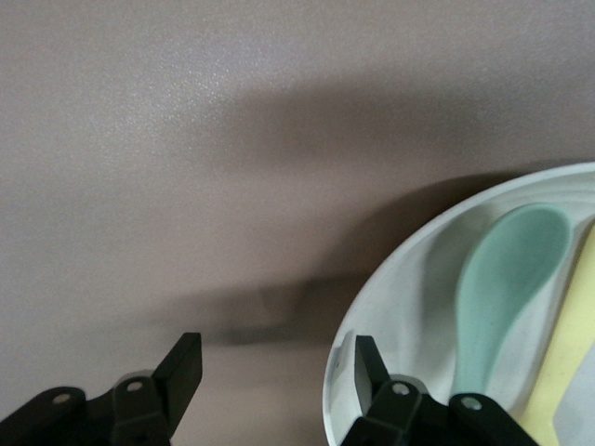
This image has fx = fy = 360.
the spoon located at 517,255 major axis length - 7.3 cm
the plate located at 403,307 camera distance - 15.7 cm
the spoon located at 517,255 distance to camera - 14.2 cm
